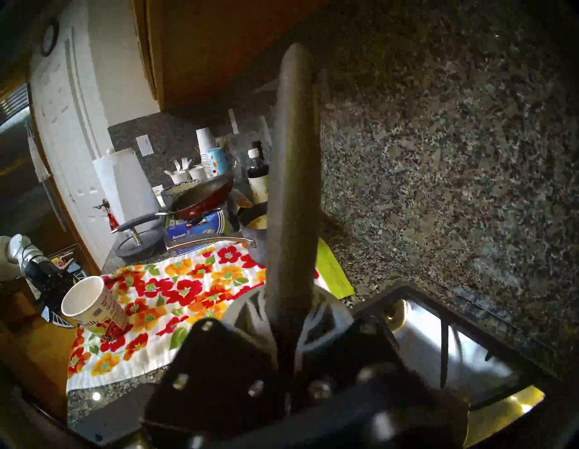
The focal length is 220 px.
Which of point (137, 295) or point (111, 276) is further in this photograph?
point (111, 276)

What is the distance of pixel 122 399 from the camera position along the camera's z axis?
11.9 centimetres

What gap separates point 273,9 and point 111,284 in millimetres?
666

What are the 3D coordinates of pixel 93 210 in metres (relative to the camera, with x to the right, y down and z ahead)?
(-1.424, -0.093, 1.443)

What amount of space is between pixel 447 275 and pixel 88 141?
70.63 inches

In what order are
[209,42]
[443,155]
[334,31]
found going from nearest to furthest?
[443,155], [334,31], [209,42]

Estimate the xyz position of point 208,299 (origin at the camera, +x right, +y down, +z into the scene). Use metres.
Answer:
(-0.140, 0.139, 0.387)

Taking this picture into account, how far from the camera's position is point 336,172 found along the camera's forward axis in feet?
1.543

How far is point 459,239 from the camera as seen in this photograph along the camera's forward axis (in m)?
0.277

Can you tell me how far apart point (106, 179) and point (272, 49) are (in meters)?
0.644

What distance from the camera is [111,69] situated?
38.34 inches

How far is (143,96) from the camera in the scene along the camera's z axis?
3.632ft

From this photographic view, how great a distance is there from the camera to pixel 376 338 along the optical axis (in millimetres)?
69

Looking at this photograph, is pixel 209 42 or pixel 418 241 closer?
pixel 418 241

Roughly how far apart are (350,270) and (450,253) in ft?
0.555

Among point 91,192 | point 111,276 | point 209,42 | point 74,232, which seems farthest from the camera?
point 74,232

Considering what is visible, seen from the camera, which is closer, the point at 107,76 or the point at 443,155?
the point at 443,155

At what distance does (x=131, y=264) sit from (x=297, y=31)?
0.676 meters

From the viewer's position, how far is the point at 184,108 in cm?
122.1

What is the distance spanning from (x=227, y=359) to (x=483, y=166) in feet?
1.015

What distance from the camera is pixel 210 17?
11.63 inches

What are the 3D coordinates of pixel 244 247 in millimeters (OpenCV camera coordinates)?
(-102, 60, 536)

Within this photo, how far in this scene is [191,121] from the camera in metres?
1.257
